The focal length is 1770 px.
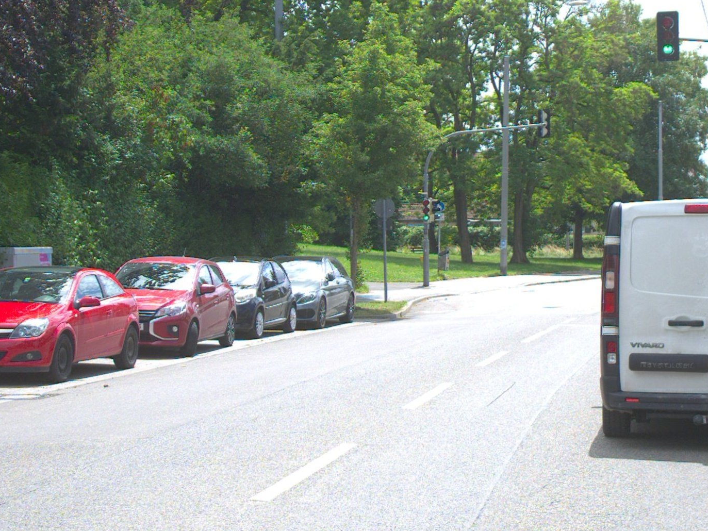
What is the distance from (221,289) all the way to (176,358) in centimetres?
153

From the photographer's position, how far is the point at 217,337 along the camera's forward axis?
27.6 meters

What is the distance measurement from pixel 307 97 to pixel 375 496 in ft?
104

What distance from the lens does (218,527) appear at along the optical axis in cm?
960

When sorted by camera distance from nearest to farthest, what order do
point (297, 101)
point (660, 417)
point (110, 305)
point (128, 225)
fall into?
point (660, 417) < point (110, 305) < point (128, 225) < point (297, 101)

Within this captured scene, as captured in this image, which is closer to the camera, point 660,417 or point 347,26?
point 660,417

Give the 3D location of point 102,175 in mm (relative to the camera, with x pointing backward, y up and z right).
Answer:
(-35484, 1801, -5055)

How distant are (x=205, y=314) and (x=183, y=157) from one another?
1148 cm

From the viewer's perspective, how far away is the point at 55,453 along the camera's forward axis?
13547 mm

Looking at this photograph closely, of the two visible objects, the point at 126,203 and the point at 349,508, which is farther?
the point at 126,203

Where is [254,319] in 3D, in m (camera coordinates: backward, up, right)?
(-31.31, -0.96, -1.77)

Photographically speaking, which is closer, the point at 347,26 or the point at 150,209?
the point at 150,209

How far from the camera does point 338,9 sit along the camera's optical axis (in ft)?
173

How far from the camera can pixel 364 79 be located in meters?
42.3

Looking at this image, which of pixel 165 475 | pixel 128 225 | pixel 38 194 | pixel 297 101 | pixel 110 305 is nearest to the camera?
pixel 165 475

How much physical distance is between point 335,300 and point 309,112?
7.97m

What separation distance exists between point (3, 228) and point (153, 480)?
18972mm

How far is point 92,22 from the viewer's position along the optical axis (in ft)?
113

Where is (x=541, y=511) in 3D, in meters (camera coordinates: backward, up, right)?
(-10.59, -1.46, 1.12)

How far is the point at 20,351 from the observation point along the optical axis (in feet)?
69.0

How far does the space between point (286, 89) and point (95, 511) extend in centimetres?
3164

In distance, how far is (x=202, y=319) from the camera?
26.7 meters

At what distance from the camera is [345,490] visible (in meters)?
11.2
